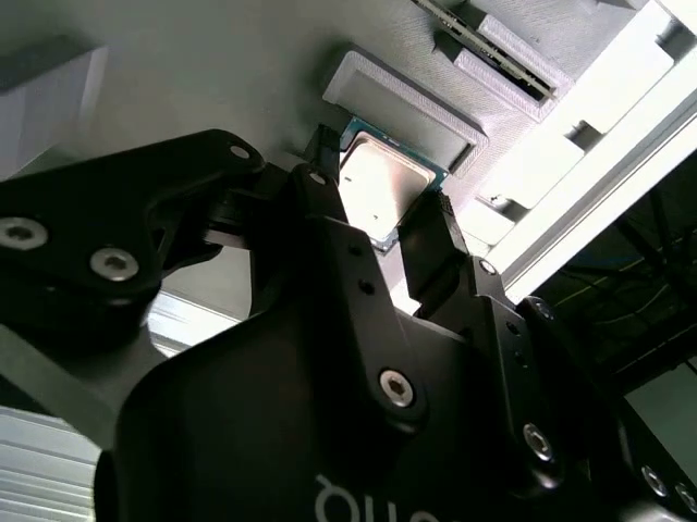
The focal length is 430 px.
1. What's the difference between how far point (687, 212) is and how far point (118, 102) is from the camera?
Approximately 99.4 centimetres.
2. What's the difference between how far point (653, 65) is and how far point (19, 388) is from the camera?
Approximately 8.7 centimetres.
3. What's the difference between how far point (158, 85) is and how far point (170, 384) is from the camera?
Approximately 8.7 centimetres.
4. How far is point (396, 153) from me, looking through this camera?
Approximately 14.4 centimetres.
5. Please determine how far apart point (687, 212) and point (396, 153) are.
Approximately 134.8 centimetres.
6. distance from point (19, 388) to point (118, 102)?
Approximately 11.7 centimetres.
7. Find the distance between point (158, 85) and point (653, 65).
Approximately 17.5 centimetres.
